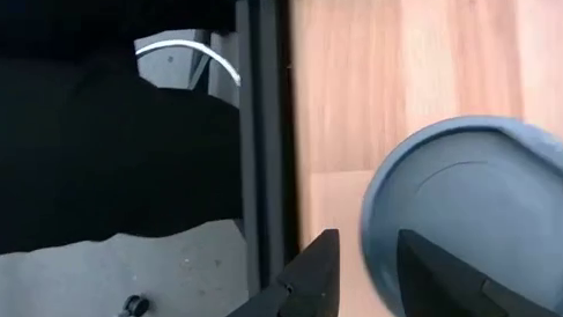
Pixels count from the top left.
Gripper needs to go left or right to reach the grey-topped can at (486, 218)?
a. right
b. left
a
